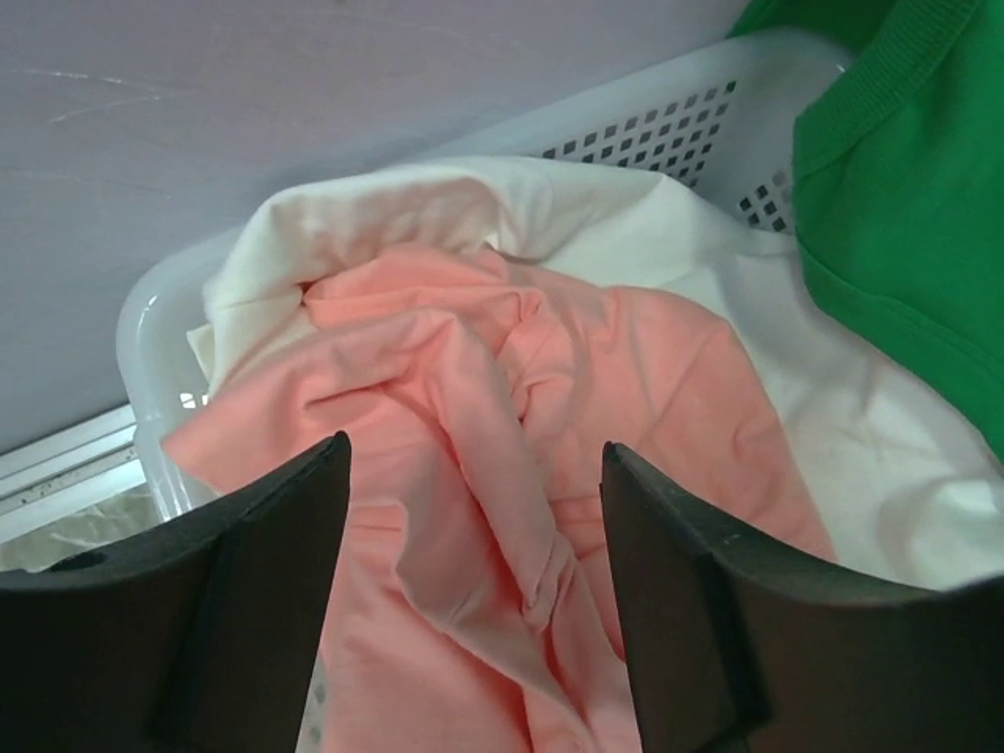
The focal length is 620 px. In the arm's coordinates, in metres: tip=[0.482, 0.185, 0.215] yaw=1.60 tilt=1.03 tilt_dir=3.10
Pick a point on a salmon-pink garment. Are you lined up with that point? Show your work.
Salmon-pink garment: pixel (479, 377)
Where the gripper would land, going straight down: (462, 457)
Error right in the picture: about 0.006 m
Error up in the picture: about 0.029 m
Picture right, in the arm's axes = (cos(yaw), sin(yaw)) = (cos(1.60), sin(1.60)) = (-0.029, 1.000)
Picture up, in the arm's axes = (-sin(yaw), cos(yaw)) = (-1.000, -0.029)
Move = error right * picture right + error up * picture up = 0.006 * (-0.029, 1.000) + 0.029 * (-1.000, -0.029) = (-0.029, 0.005) m
New position = tip + move = (0.482, 0.185) + (-0.029, 0.005) = (0.453, 0.190) m
Distance to move = sqrt((-0.029)^2 + 0.005^2) = 0.029 m
Lined up (within 0.02 m)? 0.029 >= 0.02, so no
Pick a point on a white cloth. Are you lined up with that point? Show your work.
White cloth: pixel (904, 482)
Where the gripper would land, going straight down: (462, 457)
Error right in the picture: about 0.195 m
Error up in the picture: about -0.009 m
Picture right, in the arm's axes = (cos(yaw), sin(yaw)) = (cos(1.60), sin(1.60)) = (-0.029, 1.000)
Picture up, in the arm's axes = (-sin(yaw), cos(yaw)) = (-1.000, -0.029)
Move = error right * picture right + error up * picture up = 0.195 * (-0.029, 1.000) + (-0.009) * (-1.000, -0.029) = (0.003, 0.195) m
New position = tip + move = (0.482, 0.185) + (0.003, 0.195) = (0.485, 0.380) m
Distance to move = sqrt(0.003^2 + 0.195^2) = 0.195 m
Lined up (within 0.02 m)? 0.195 >= 0.02, so no
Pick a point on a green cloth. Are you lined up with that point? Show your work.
Green cloth: pixel (901, 141)
Where the gripper would land, going straight down: (462, 457)
Error right in the picture: about 0.133 m
Error up in the picture: about 0.098 m
Picture right, in the arm's axes = (cos(yaw), sin(yaw)) = (cos(1.60), sin(1.60)) = (-0.029, 1.000)
Picture up, in the arm's axes = (-sin(yaw), cos(yaw)) = (-1.000, -0.029)
Move = error right * picture right + error up * picture up = 0.133 * (-0.029, 1.000) + 0.098 * (-1.000, -0.029) = (-0.102, 0.130) m
New position = tip + move = (0.482, 0.185) + (-0.102, 0.130) = (0.380, 0.315) m
Distance to move = sqrt((-0.102)^2 + 0.130^2) = 0.165 m
Lined up (within 0.02 m)? 0.165 >= 0.02, so no
